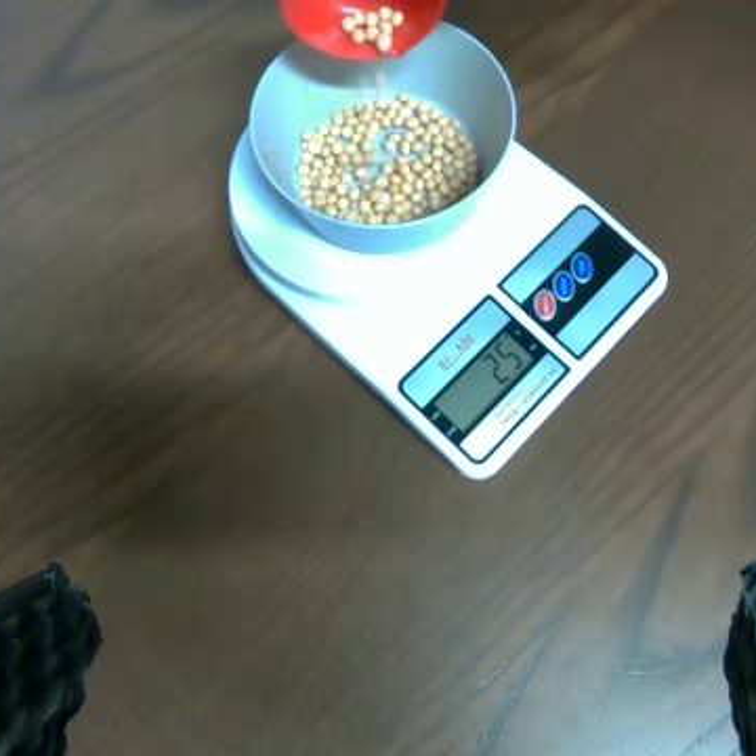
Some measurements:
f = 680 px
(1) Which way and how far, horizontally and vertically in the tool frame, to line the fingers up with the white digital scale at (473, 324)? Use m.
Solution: Shift 0.030 m to the right and 0.053 m down.
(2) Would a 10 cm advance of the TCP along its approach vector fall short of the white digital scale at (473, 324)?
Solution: Yes
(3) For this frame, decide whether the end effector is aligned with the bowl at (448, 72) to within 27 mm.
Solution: No
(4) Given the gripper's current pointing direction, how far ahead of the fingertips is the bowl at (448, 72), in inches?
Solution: 12.0 in ahead.
